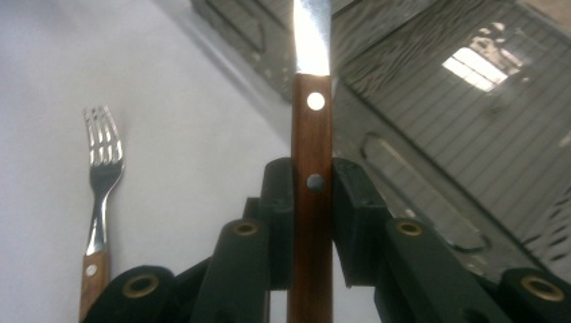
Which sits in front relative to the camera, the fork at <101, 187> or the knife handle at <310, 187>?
the knife handle
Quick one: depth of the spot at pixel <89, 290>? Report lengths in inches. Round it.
7 in
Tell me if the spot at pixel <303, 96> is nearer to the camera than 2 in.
no
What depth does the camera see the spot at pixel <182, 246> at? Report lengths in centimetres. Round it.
20 cm
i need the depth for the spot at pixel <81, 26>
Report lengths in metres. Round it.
0.27 m
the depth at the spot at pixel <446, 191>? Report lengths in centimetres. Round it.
21 cm
